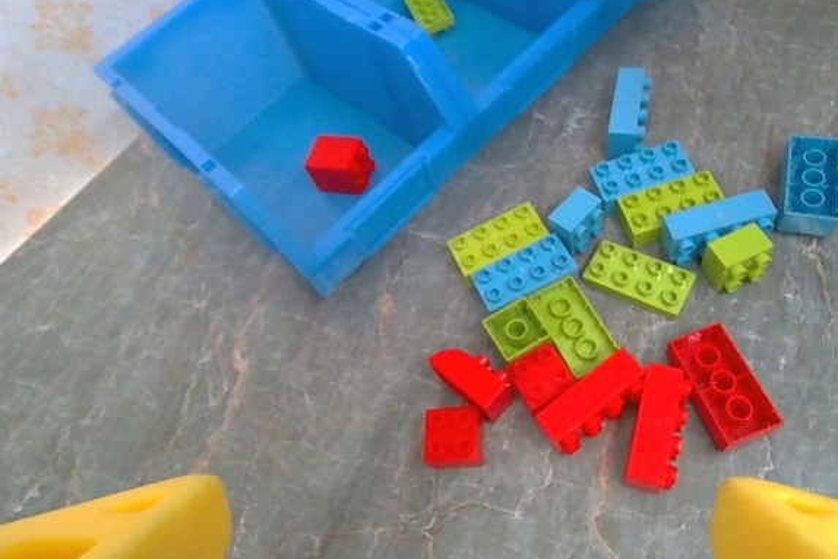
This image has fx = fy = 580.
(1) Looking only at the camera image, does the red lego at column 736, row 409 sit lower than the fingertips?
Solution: no
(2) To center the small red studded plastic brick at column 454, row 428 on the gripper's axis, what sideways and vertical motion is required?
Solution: left 0.8 centimeters, down 14.6 centimeters
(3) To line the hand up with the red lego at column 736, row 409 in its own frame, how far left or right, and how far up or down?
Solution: right 14.5 centimeters, down 12.1 centimeters
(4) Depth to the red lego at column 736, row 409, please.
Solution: 31.0 centimeters
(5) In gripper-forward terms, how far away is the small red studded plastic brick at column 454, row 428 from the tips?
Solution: 19.6 centimeters
